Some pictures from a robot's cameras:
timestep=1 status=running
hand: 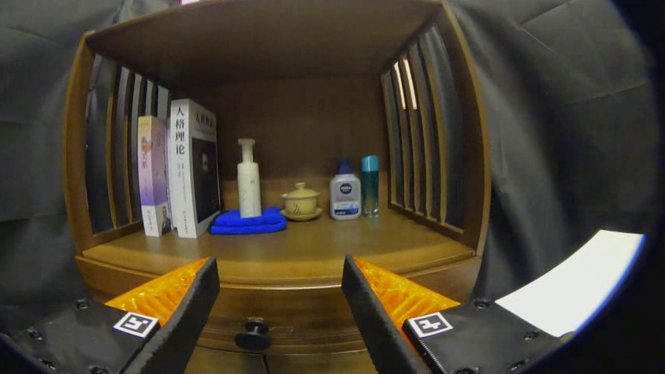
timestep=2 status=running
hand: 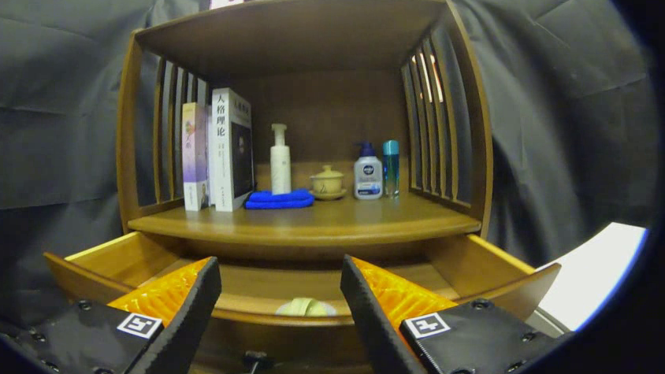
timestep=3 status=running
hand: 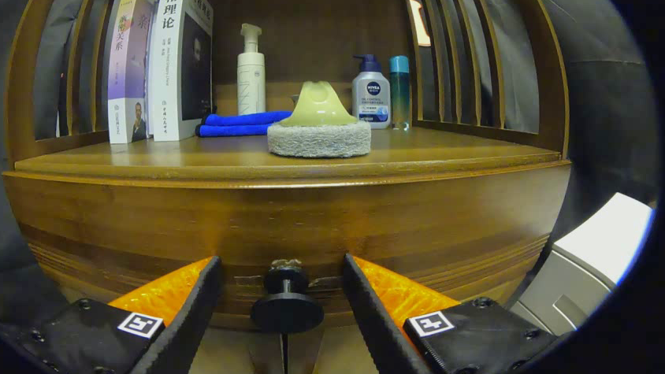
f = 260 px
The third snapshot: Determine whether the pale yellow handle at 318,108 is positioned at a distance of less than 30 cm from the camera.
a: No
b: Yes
b
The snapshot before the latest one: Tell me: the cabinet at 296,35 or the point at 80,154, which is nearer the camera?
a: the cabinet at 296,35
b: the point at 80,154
a
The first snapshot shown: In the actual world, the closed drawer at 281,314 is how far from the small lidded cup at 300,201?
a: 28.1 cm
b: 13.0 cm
a
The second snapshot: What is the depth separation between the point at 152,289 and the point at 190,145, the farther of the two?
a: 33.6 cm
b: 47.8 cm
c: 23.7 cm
a
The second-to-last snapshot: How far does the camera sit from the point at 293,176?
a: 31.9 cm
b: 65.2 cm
b
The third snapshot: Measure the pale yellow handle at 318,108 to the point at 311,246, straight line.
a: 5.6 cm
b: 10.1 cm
b
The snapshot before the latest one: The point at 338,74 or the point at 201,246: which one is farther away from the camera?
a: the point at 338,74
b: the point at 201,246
a
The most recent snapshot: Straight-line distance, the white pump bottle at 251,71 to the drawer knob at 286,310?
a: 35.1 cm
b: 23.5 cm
a
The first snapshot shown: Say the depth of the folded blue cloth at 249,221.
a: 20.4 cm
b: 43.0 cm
b
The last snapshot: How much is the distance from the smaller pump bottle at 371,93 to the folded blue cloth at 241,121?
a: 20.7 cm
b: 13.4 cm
a
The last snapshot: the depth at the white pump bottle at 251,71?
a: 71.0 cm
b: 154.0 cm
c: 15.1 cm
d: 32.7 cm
d
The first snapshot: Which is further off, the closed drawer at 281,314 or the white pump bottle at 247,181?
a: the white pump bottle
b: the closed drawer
a
